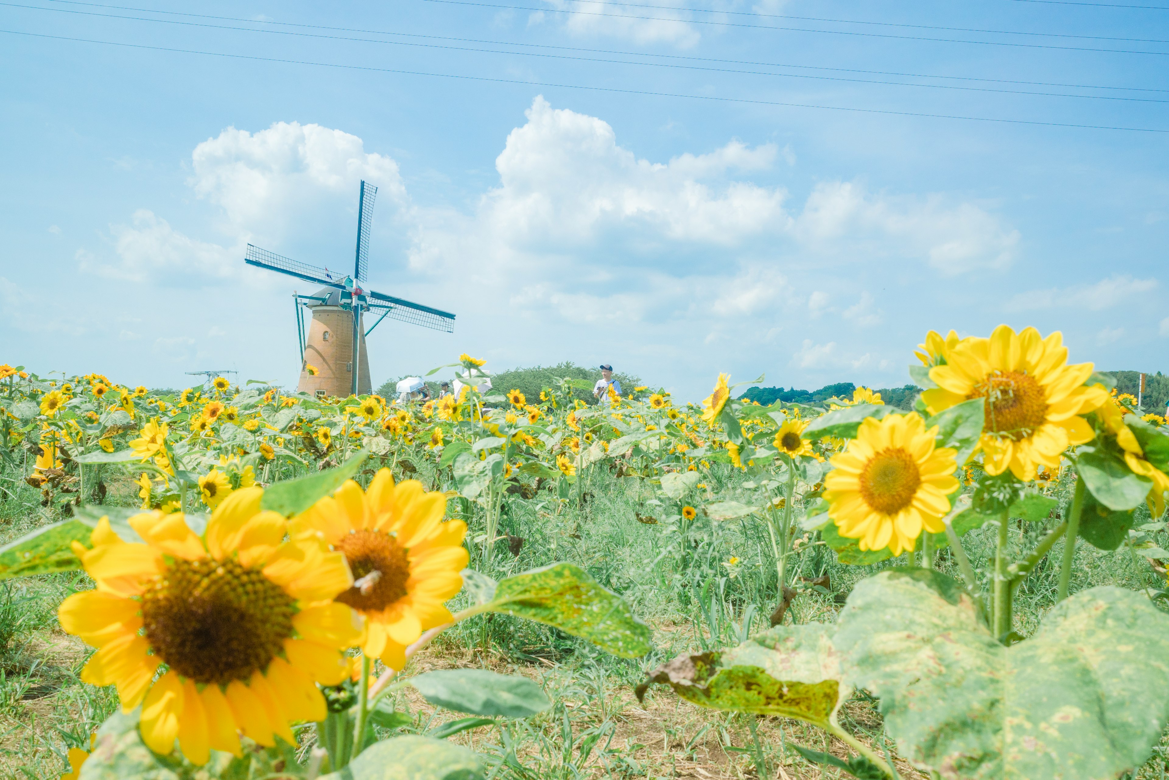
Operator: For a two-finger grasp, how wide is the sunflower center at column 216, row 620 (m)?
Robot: 0.070 metres
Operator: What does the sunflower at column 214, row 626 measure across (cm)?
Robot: 14.0 centimetres
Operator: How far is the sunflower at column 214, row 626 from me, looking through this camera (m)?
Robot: 0.392 metres
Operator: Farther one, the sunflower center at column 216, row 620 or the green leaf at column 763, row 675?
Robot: the green leaf
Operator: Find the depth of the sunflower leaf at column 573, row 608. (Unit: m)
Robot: 0.530 metres
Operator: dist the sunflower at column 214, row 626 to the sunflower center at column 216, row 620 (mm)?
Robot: 3 millimetres
